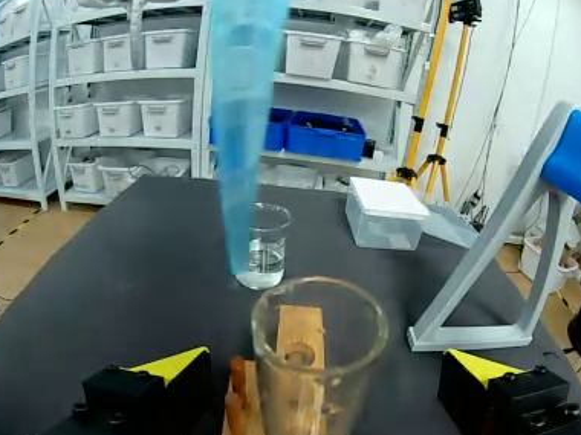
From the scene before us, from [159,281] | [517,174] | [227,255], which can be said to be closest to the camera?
[517,174]

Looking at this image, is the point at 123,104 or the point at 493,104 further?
the point at 493,104

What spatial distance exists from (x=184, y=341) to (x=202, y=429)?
9.8 cm

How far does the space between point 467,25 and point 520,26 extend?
85.0cm

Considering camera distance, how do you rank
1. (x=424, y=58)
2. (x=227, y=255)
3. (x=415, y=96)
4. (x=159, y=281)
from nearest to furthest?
(x=159, y=281)
(x=227, y=255)
(x=415, y=96)
(x=424, y=58)

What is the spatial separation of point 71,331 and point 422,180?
2.305 m

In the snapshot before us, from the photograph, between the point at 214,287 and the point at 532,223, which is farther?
the point at 532,223

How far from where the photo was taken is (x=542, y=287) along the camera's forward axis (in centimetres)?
25.6

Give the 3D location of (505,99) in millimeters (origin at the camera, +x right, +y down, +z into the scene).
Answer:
(1619, -957, 1973)

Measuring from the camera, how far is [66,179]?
82.23 inches

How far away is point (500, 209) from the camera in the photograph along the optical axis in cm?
22.9

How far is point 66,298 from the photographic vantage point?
30.7cm

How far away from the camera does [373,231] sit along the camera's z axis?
0.457 m

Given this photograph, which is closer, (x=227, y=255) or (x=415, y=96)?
(x=227, y=255)

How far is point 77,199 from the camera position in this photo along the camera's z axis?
1992mm

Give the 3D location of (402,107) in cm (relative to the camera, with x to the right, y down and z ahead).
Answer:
(74.2, -76.2, 201.1)

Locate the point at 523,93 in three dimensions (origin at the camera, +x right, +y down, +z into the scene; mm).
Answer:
(1797, -1037, 1927)

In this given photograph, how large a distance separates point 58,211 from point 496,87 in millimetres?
3427

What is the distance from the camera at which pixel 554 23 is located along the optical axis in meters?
1.610

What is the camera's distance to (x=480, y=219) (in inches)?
93.38

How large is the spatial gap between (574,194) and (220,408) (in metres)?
0.317

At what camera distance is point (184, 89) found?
6.684 ft

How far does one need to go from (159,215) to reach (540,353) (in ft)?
1.924
